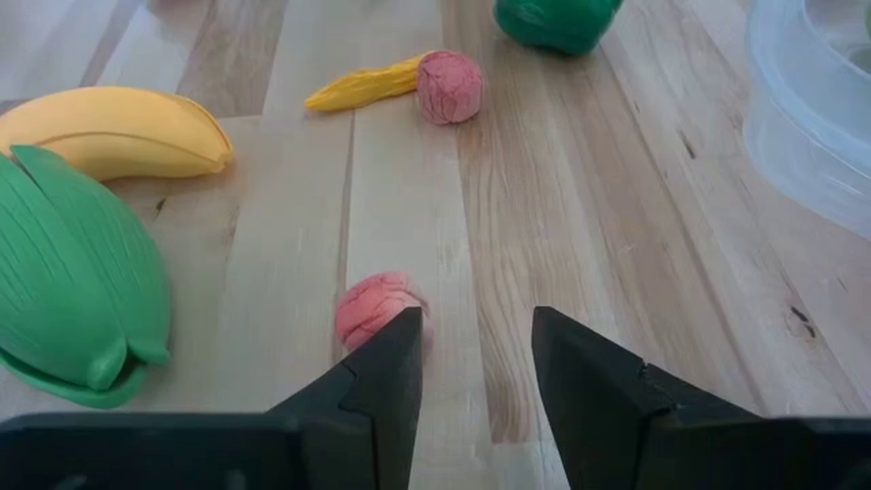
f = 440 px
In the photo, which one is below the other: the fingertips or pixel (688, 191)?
the fingertips
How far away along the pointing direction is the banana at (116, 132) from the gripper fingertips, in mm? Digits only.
70
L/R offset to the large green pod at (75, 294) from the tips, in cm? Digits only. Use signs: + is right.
-10.6
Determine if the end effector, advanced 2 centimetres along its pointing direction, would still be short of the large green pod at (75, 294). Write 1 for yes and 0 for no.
0
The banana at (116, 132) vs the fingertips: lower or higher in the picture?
higher
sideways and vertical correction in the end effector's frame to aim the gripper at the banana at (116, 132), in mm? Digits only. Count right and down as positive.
(-129, -39)
